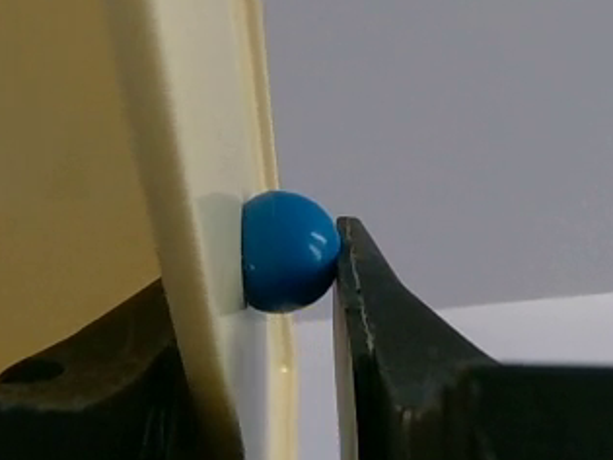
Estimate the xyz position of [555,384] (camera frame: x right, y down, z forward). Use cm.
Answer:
(1.1, 0.7, 3.5)

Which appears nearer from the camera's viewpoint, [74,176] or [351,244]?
[351,244]

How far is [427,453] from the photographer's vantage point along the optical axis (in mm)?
33

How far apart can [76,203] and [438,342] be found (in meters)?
0.113

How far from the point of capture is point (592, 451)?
0.109ft

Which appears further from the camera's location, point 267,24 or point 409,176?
point 409,176

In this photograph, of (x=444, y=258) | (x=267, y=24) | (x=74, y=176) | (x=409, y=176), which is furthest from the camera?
(x=444, y=258)

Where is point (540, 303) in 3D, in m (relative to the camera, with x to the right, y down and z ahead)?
(0.255, 0.078, 0.846)

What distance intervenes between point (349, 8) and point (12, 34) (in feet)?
1.401

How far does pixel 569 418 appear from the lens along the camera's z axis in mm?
34

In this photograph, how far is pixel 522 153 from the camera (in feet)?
2.249

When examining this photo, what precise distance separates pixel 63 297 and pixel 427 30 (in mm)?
449

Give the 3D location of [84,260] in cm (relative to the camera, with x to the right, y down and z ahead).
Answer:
(-5.2, 0.7, 18.0)

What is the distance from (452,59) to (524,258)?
288 mm

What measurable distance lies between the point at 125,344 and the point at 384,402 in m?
0.057

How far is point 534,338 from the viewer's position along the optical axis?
82.6 centimetres

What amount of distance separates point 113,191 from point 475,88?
0.498 meters

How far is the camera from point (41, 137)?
16.5 centimetres

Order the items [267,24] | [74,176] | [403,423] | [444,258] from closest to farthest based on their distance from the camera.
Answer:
[403,423] → [74,176] → [267,24] → [444,258]

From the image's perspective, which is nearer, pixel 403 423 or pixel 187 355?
pixel 403 423

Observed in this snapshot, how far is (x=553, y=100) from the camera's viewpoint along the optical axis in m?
0.639

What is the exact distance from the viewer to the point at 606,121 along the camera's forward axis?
2.180ft

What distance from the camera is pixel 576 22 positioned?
57.8cm
